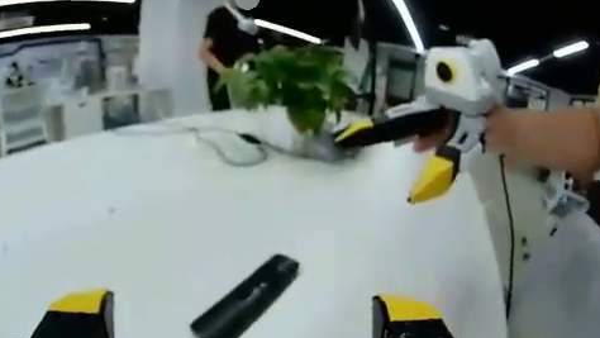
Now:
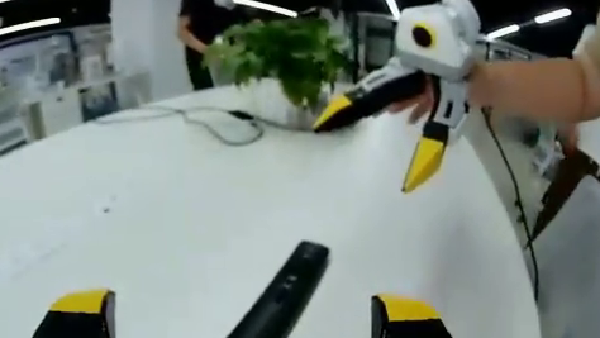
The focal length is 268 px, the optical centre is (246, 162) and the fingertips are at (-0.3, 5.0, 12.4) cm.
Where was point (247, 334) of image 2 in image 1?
[211, 324]
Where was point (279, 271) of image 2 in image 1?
[248, 277]
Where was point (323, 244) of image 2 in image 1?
[295, 259]
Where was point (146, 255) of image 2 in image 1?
[139, 253]
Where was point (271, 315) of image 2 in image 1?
[237, 312]
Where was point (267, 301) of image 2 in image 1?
[234, 300]
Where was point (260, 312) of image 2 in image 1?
[227, 307]
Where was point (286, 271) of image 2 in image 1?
[257, 278]
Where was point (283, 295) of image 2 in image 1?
[249, 297]
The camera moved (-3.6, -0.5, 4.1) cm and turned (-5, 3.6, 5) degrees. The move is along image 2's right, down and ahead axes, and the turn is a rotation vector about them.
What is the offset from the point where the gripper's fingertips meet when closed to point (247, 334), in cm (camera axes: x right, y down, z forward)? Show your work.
In image 1: (211, 324)
Lens distortion: too large to triangulate
Depth by eye ≈ 18.4 cm
Right of the camera ≈ 0.0 cm
Down from the camera ≈ 13.9 cm
Offset = (right, down, depth) - fingertips = (0.0, 13.9, 18.4) - (-0.3, 5.0, 12.4) = (0.3, 8.9, 6.0) cm
Between the fingers? no
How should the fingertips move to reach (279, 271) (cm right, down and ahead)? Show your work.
In image 1: (248, 277)
Lens distortion: small
With the camera's turn undone = (248, 277) rotated by (5, -3.6, -5) degrees = (240, 250)
Parallax in x = 240 - 279 = -39 px
Pixels from centre = 240 - 246 = -6 px
Depth = (focal length × move right - pixels from centre × move ahead) / parallax = (268 × (-3.6) - (-6) × 4.1) / (-39) = (-964.8 - (-24.6)) / (-39) = -940.2 / (-39) = 24.1 cm
Right of the camera ≈ 3.1 cm
Down from the camera ≈ 10.5 cm
Offset = (right, down, depth) - fingertips = (3.1, 10.5, 24.1) - (-0.3, 5.0, 12.4) = (3.4, 5.5, 11.7) cm
Between the fingers? no
